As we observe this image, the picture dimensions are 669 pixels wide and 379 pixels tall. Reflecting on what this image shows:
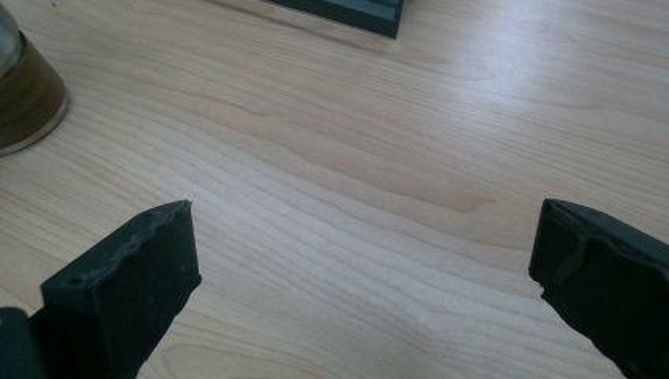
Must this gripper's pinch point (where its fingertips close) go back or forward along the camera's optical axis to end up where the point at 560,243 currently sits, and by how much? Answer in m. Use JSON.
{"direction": "back", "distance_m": 0.037}

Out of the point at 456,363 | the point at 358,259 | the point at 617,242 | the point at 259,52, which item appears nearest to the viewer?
the point at 617,242

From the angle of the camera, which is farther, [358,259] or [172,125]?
[172,125]

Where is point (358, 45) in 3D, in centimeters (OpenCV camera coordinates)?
(1.7, -10.1, 23.9)

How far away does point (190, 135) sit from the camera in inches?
7.78

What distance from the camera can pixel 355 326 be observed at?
0.147 metres

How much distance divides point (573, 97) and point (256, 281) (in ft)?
0.728

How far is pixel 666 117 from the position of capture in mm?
209

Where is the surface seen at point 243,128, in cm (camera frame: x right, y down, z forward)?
(-5.3, -3.5, 20.0)

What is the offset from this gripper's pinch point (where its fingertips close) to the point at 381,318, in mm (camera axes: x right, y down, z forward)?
(12, 50, 36)

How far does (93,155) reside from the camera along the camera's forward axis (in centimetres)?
19.0

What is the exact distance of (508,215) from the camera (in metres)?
0.174

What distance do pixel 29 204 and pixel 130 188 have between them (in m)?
0.050

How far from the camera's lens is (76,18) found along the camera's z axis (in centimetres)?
25.1

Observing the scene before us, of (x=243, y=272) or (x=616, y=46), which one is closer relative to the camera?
(x=243, y=272)

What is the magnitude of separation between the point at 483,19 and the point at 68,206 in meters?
0.295

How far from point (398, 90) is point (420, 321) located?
0.138 m

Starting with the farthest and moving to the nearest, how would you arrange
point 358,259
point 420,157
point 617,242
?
1. point 420,157
2. point 358,259
3. point 617,242

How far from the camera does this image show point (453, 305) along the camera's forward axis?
0.498 feet

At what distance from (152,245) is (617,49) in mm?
312

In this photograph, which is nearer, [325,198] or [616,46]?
[325,198]

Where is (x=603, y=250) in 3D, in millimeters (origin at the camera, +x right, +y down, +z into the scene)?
(52, 12, 66)

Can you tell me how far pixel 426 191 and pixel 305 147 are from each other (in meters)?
0.071

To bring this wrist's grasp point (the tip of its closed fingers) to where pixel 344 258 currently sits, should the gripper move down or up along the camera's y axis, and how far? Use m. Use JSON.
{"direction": "down", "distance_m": 0.026}

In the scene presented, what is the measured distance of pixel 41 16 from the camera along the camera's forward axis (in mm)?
251

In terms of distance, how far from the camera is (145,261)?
6.7 cm

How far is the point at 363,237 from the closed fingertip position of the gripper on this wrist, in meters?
0.058
